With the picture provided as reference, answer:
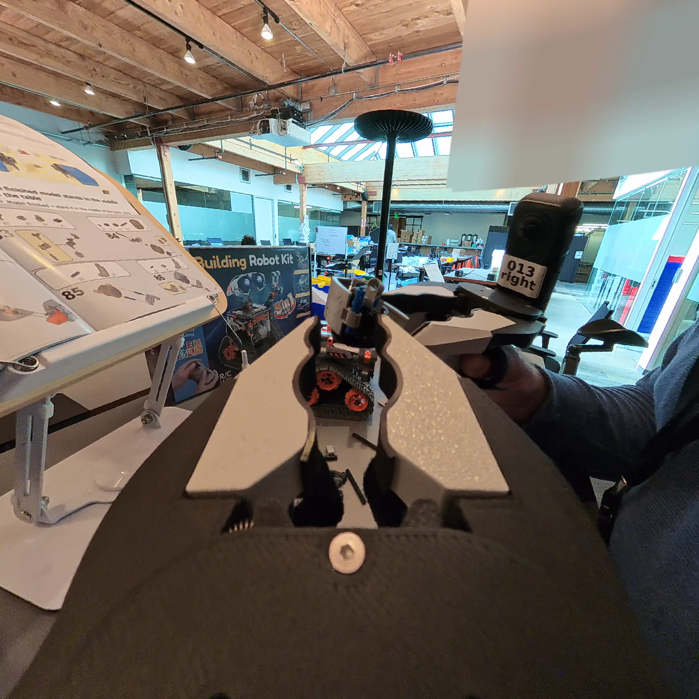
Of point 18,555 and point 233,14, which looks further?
point 233,14

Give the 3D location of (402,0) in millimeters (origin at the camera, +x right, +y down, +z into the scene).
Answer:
(506, -3306, 2781)

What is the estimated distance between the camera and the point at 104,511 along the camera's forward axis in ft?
0.892

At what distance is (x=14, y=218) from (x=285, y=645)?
33.9 cm

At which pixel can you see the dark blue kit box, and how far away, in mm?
(257, 302), 528 mm

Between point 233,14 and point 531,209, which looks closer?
point 531,209

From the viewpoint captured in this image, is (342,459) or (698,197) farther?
(698,197)

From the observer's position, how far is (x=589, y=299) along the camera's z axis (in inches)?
195.17

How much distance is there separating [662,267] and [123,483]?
17.158ft

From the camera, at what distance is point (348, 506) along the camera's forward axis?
0.296m

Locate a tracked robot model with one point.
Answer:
(340, 386)

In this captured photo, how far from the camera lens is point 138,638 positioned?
4.1 centimetres

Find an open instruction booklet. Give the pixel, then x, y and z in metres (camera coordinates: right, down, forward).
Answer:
[75,257], at (-0.224, -0.075, 0.241)

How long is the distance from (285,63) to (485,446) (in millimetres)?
5452

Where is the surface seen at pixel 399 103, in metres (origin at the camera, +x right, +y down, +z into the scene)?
(0.643, -3.154, 3.767)

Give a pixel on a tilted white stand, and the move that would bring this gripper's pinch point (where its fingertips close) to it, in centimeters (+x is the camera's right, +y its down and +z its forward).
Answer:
[113, 473], offset (-24.4, 14.3, 15.1)

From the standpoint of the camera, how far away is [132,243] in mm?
313

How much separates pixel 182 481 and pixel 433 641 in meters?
0.055

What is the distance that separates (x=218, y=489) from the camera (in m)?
0.063

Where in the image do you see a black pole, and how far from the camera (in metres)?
[386, 208], 1.594 metres

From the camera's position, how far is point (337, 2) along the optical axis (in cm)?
284.9

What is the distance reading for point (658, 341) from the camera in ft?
10.275
